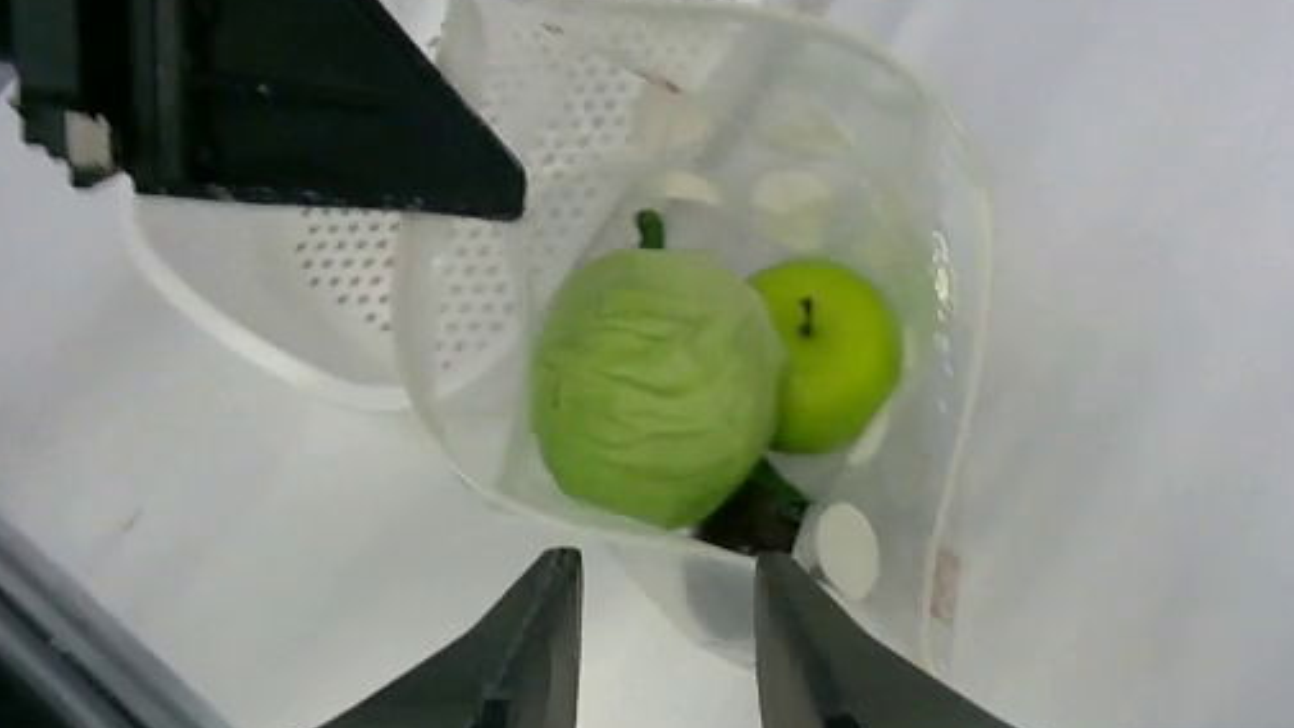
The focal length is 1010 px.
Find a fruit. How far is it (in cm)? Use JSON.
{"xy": [834, 319], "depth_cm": 35.3}
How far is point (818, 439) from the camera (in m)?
0.363
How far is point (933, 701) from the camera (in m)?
0.091
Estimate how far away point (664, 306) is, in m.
0.317
